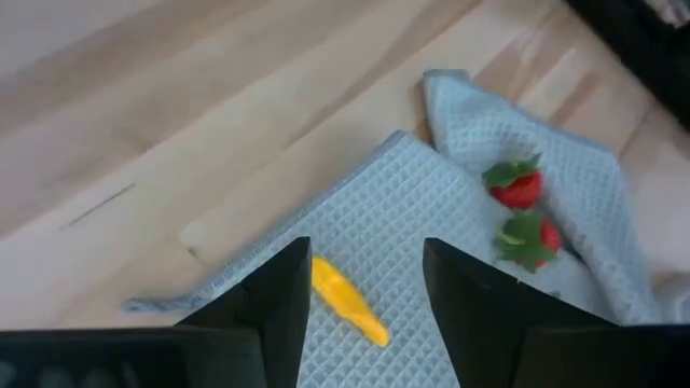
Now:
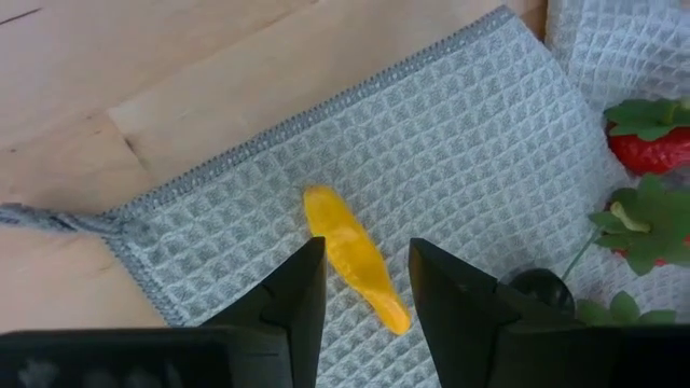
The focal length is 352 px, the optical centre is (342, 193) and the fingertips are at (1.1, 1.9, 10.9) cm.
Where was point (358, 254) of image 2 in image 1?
[344, 292]
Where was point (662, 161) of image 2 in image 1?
[521, 198]
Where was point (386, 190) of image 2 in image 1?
[354, 251]
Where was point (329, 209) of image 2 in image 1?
[321, 269]
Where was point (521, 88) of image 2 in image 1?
[421, 172]
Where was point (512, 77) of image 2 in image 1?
[414, 167]
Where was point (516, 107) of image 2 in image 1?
[422, 183]
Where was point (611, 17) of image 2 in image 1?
[465, 121]
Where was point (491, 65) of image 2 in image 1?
[399, 163]
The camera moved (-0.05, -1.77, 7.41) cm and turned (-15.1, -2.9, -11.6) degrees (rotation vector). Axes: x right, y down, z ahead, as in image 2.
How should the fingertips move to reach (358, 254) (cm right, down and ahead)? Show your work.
Match in image 1: (344, 292)
Lens distortion: small
With the camera's turn undone = (344, 292) rotated by (15.1, 2.9, 11.6) degrees = (351, 198)
Shift in y = 198 − 254 = -56 px
Pixels from centre = 198 − 193 = 5 px
Depth = (focal length × move down − pixels from centre × move ahead) / shift = (352 × (-1.77) − 5 × 7.41) / (-56) = (-623.04 − 37.05) / (-56) = -660.09 / (-56) = 11.8 cm
Right of the camera = (x − centre x) × depth / focal length = (358 − 342) × 11.8 / 352 = 0.5 cm
Down from the camera = (y − centre y) × depth / focal length = (254 − 193) × 11.8 / 352 = 2.0 cm
From the fingertips = (right, down, depth) − fingertips = (0.5, 2.0, 11.8) − (1.1, 1.9, 10.9) = (-0.6, 0.1, 0.9) cm
Between the fingers? maybe
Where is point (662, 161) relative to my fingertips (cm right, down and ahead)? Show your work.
Match in image 1: (521, 198)
Lens distortion: small
With the camera's turn undone = (521, 198) rotated by (15.1, 2.9, 11.6) degrees = (552, 143)
Shift in x = 552 − 662 = -110 px
Pixels from centre = 552 − 342 = 210 px
Depth = (focal length × move right − pixels from centre × move ahead) / shift = (352 × (-0.05) − 210 × 7.41) / (-110) = (-17.6 − 1556.1) / (-110) = -1573.7 / (-110) = 14.3 cm
Right of the camera ≈ 13.2 cm
Down from the camera ≈ -1.3 cm
From the fingertips = (right, down, depth) − fingertips = (13.2, -1.3, 14.3) − (1.1, 1.9, 10.9) = (12.1, -3.2, 3.4) cm
Between the fingers? no
